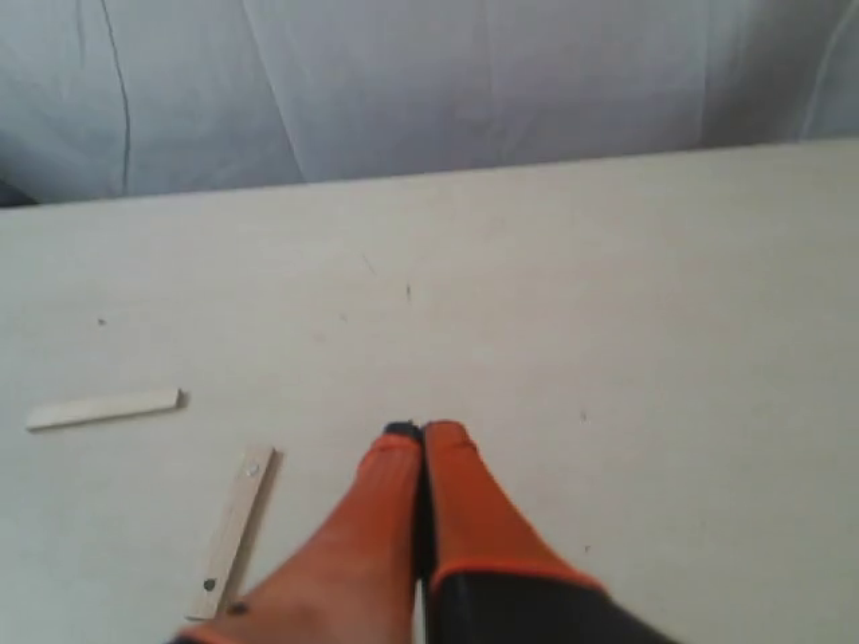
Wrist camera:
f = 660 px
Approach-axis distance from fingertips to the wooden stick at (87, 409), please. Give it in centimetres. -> 32.6 cm.
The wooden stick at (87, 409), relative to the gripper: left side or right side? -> Left.
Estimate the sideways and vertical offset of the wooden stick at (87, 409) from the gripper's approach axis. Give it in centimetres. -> 24.3 cm to the left / 17.7 cm down.
